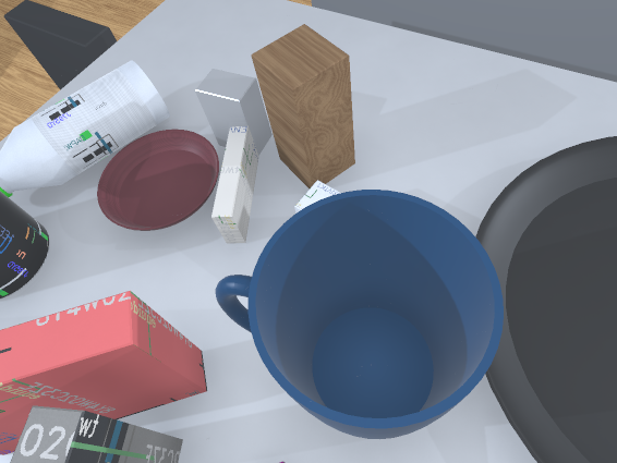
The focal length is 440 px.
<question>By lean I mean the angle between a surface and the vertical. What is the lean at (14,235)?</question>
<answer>roughly 0 degrees</answer>
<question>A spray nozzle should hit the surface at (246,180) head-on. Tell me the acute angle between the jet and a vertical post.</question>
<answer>roughly 90 degrees</answer>
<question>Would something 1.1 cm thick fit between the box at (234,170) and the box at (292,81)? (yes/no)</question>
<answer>yes</answer>
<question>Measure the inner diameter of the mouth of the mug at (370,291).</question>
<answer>roughly 9.3 cm</answer>
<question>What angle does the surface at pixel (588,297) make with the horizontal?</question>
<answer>roughly 0 degrees</answer>
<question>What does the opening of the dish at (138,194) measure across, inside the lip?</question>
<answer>roughly 9.9 cm</answer>
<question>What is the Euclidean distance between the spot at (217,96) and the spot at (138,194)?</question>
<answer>roughly 11.0 cm</answer>
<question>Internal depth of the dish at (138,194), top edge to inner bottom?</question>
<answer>roughly 1.5 cm</answer>
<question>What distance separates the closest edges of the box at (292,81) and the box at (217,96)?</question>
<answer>roughly 2.0 cm</answer>
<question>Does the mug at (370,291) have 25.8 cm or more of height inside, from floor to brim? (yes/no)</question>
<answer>no</answer>
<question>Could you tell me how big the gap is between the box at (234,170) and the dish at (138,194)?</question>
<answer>roughly 1.0 cm</answer>
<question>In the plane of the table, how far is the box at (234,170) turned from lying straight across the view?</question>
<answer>roughly 86 degrees</answer>
